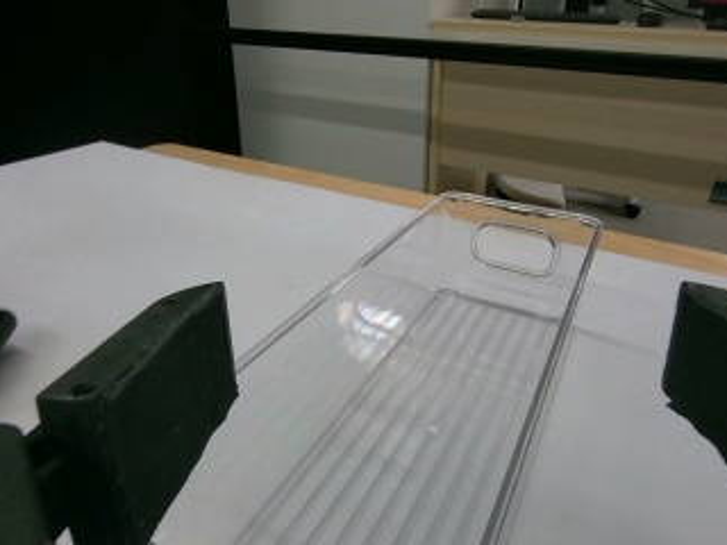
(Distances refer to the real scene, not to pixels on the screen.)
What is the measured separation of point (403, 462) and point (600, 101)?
1317 mm

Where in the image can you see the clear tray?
[437, 384]

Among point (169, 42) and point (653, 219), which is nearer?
point (169, 42)

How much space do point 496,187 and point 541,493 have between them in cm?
199.8

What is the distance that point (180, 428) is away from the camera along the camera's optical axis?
0.079 metres

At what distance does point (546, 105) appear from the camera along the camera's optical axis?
4.379 feet

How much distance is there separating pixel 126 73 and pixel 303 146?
1.912ft

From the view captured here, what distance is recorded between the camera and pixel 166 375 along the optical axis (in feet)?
0.246

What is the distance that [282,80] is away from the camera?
5.667 feet

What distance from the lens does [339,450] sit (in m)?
0.227

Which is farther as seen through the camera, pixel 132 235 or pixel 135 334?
pixel 132 235

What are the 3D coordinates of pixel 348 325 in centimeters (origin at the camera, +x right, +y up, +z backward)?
(-0.6, -2.5, -23.8)

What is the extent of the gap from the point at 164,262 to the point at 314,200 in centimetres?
16.6

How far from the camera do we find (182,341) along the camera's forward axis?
0.261ft

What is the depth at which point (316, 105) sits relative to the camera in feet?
5.567

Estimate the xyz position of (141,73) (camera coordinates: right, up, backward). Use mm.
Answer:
(-649, 588, -1510)

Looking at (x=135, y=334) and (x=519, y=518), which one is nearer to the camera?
(x=135, y=334)

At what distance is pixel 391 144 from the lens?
5.279 ft
